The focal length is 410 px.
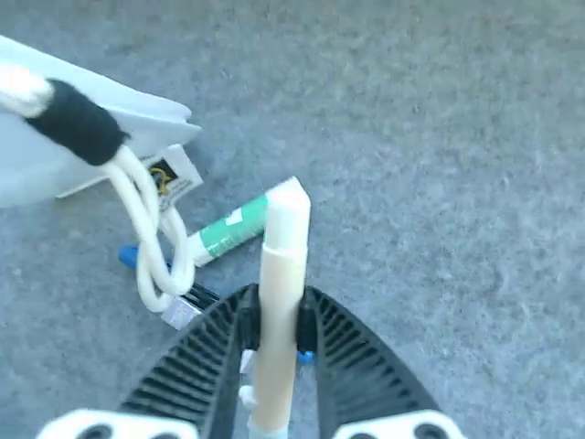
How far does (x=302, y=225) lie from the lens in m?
0.12

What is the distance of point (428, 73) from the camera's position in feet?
0.90

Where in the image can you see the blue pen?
(132, 257)

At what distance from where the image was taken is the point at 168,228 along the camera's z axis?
0.700ft

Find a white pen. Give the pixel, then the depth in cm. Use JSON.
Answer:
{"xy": [284, 238], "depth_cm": 11.8}

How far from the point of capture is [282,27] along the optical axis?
0.31 metres

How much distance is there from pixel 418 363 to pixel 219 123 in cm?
20.4

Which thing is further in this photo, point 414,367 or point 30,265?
point 30,265

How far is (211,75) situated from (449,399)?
0.26 m

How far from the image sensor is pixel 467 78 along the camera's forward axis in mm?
267

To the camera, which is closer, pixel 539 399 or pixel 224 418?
pixel 224 418

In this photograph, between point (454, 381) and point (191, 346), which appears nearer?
point (191, 346)

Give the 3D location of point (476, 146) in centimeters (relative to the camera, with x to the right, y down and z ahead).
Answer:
(10.6, -4.5, 25.2)

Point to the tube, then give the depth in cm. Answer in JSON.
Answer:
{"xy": [229, 230], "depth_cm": 24.9}

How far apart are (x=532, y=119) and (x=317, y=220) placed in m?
0.14

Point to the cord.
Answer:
(151, 230)

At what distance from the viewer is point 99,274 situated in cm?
27.8

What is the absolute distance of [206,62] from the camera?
312 mm

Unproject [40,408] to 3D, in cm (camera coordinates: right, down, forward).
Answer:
(-16.5, 11.8, 25.8)

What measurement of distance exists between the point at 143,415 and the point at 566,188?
9.64 inches

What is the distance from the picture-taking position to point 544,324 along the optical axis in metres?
0.22
